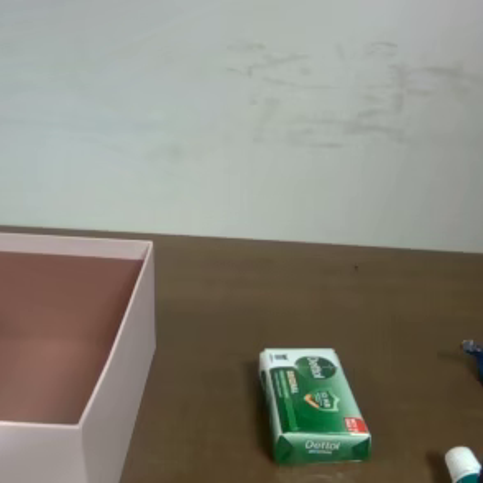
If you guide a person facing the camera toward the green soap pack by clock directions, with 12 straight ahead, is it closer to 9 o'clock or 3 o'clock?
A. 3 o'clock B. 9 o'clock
B
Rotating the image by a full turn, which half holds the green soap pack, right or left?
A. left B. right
B
